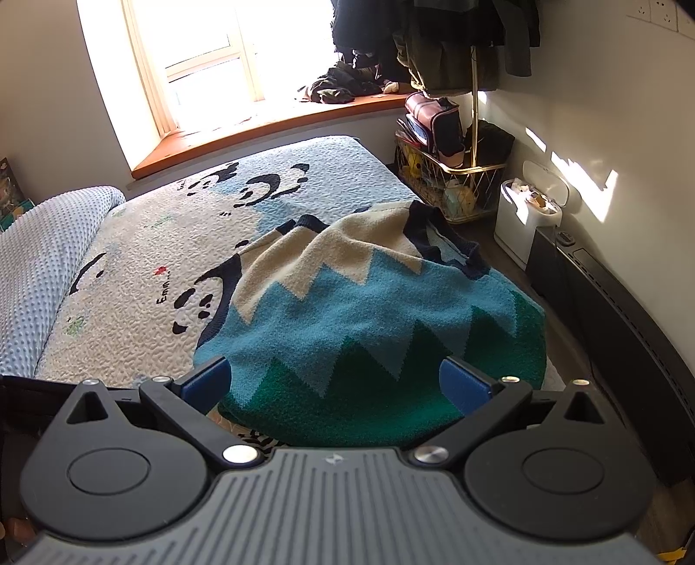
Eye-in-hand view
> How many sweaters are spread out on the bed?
There is one sweater spread out on the bed.
> What distance is point (x=554, y=217) from the camera at?
~0.92 m.
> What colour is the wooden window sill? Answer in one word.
Brown
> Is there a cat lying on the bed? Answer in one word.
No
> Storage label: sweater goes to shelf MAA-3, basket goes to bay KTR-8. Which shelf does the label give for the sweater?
The label gives shelf MAA-3 for the sweater.
> I'd like the distance from the camera to the white bin at (x=530, y=217).
~0.97 m.
